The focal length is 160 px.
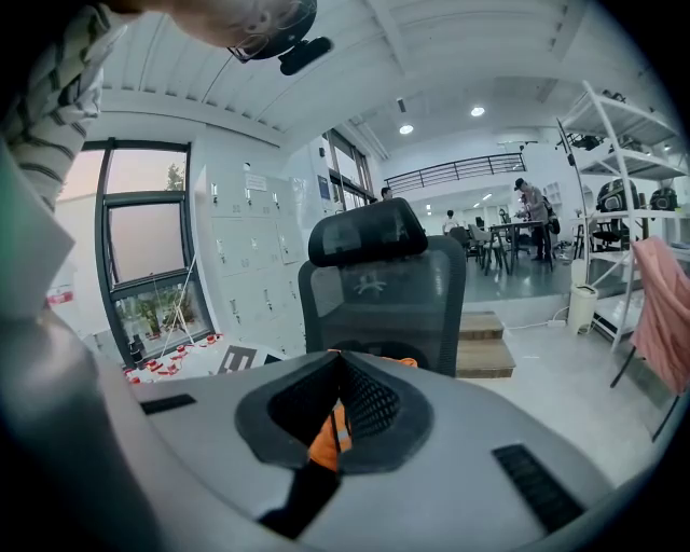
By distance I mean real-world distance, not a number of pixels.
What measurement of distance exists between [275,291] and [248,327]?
0.383m

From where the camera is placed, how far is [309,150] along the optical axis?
101.58 inches

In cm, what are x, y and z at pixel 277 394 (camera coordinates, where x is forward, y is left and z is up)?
(6.1, 2.8, -5.3)

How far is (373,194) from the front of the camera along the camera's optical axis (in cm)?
507.3

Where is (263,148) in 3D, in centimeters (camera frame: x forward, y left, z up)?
(179.4, 106.5, 175.0)

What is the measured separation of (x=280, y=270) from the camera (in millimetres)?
1462

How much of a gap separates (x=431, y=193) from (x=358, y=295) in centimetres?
514.9

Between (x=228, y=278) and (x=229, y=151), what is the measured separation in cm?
158.3

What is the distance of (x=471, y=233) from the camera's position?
223.7 centimetres

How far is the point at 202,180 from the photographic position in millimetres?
961

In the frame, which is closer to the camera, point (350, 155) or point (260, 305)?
point (260, 305)

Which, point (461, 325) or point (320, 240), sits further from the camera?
point (461, 325)

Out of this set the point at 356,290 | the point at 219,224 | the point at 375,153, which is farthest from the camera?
the point at 375,153

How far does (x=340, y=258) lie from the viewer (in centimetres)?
49.6

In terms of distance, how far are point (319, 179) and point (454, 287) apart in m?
3.080

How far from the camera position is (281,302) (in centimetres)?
144.3

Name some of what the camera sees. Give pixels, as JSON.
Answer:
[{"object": "bag", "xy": [323, 436]}]

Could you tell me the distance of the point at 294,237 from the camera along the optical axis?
1630 mm
